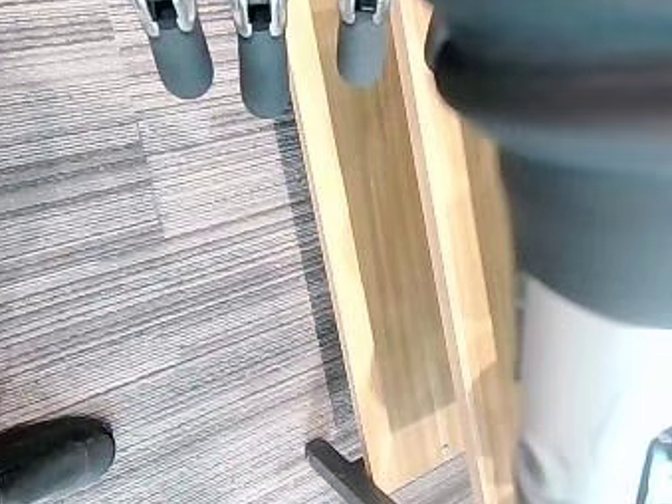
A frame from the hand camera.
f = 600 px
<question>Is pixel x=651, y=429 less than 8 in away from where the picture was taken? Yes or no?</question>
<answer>Yes.</answer>
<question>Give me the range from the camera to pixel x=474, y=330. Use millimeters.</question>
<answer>396 mm.</answer>
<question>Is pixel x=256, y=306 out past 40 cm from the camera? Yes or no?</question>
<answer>Yes.</answer>
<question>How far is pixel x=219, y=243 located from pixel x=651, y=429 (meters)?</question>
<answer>0.52 m.</answer>
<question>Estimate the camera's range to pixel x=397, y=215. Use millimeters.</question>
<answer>573 mm.</answer>
